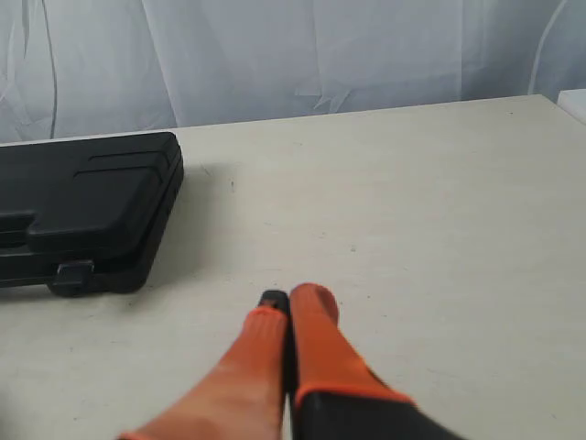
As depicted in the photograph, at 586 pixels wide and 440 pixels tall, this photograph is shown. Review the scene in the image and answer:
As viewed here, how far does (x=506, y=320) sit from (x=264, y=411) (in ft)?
1.001

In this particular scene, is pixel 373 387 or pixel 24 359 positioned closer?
pixel 373 387

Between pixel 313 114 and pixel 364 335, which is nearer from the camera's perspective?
pixel 364 335

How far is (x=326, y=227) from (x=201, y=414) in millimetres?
372

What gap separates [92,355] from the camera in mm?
331

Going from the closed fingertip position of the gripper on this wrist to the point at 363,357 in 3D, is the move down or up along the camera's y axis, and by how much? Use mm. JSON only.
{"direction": "down", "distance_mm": 73}

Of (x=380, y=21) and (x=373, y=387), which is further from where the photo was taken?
(x=380, y=21)

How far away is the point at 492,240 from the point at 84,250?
0.342 meters

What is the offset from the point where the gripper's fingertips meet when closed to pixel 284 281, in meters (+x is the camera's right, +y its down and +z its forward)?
(-0.006, 0.035, 0.257)

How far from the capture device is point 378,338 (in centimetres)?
31.8

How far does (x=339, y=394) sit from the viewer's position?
0.234 ft

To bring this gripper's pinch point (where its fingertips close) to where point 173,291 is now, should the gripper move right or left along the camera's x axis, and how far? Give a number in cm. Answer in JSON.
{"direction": "left", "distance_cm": 9.8}

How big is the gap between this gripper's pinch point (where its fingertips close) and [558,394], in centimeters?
23.7

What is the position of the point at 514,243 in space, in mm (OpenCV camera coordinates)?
(190, 35, 389)

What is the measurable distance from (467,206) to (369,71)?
0.332 metres

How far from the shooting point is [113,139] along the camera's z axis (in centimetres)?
50.9

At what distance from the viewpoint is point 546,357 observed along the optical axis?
11.62 inches

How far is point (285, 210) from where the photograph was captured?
465 mm

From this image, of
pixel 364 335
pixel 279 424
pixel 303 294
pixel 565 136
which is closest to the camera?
pixel 279 424

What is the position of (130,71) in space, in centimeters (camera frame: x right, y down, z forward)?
(-25.2, -20.3, 71.0)

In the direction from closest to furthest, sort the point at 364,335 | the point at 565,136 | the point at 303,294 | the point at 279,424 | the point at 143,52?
1. the point at 279,424
2. the point at 303,294
3. the point at 364,335
4. the point at 565,136
5. the point at 143,52

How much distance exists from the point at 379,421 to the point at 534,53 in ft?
2.424

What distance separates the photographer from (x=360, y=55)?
0.682m

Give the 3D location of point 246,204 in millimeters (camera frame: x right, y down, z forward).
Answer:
(-48, 3, 482)

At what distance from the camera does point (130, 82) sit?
2.363 ft

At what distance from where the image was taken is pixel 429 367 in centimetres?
29.7

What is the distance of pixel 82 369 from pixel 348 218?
25.7cm
